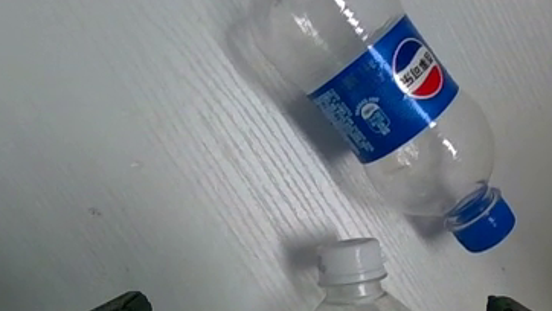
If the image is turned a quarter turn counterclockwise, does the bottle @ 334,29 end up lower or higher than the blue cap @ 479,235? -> lower
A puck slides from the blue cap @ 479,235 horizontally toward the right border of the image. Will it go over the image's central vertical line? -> no
